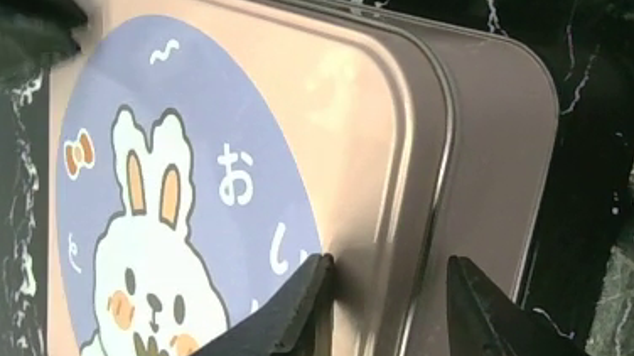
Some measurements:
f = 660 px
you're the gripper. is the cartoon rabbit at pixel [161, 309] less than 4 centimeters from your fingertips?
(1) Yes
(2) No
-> 2
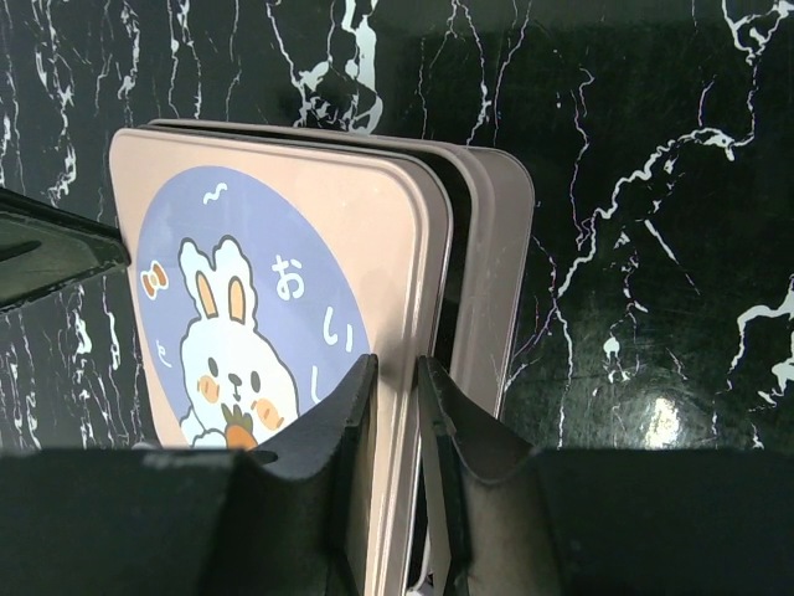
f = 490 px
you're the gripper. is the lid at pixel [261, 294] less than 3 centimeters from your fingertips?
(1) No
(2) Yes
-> 1
